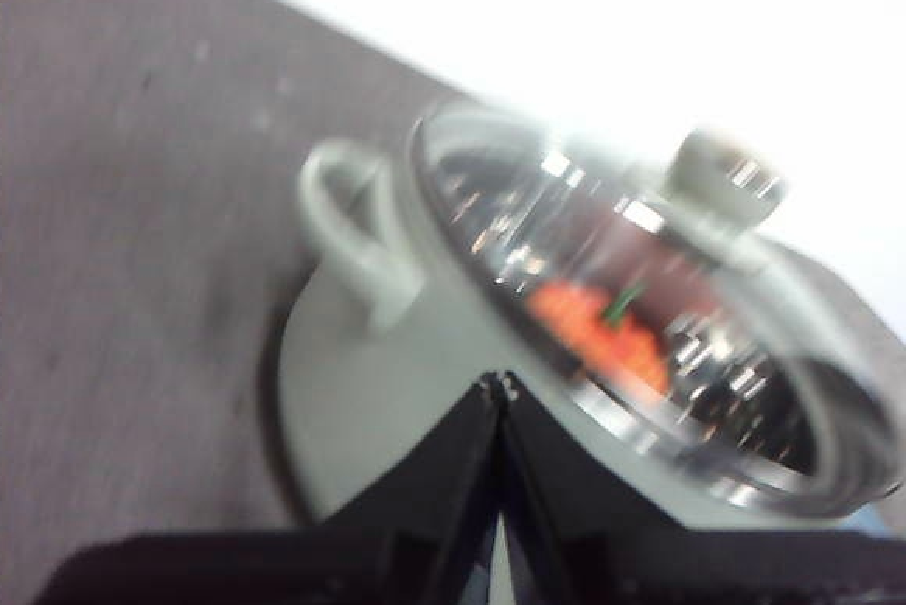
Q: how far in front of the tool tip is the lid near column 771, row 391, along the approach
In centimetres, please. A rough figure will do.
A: 20
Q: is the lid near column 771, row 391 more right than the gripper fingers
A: Yes
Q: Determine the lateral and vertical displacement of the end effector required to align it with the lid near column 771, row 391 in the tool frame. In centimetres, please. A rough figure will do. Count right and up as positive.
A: (14, -12)
